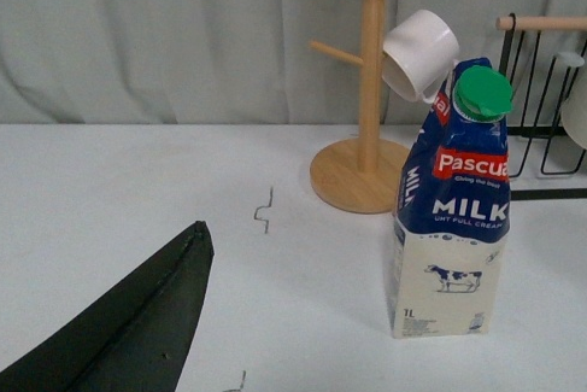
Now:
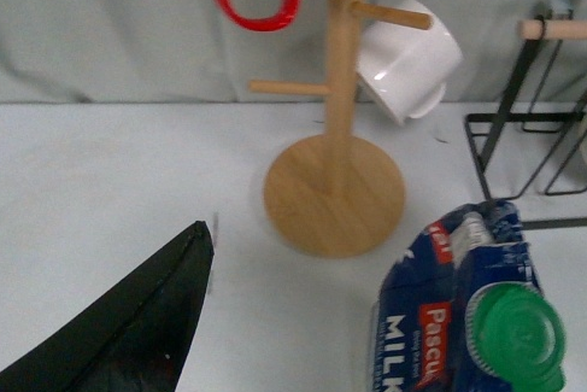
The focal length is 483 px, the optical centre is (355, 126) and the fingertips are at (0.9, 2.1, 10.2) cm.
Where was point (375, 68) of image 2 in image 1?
[397, 49]
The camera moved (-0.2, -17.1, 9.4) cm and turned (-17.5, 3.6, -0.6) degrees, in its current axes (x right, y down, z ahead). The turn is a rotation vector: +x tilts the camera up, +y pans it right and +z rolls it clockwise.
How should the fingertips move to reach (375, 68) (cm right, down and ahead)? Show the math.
Match in image 1: (397, 49)
Lens distortion: small
Without the rotation = (397, 49) rotated by (17.5, -3.6, 0.6) degrees = (371, -114)
Parallax in y = -114 - 68 = -182 px
Pixels from centre = -114 - 126 = -240 px
Depth = (focal length * move down - pixels from centre * move ahead) / parallax = (483 * (-17.1) - (-240) * 9.4) / (-182) = (-8259.3 - (-2256)) / (-182) = -6003.3 / (-182) = 33.0 cm
Right of the camera = (x - centre x) * depth / focal length = (375 - 355) * 33.0 / 483 = 1.4 cm
Down from the camera = (y - centre y) * depth / focal length = (68 - 126) * 33.0 / 483 = -4.0 cm
From the fingertips = (right, down, depth) - fingertips = (1.4, -4.0, 33.0) - (0.9, 2.1, 10.2) = (0.5, -6.1, 22.8) cm
Is that point where the fingertips would close? no
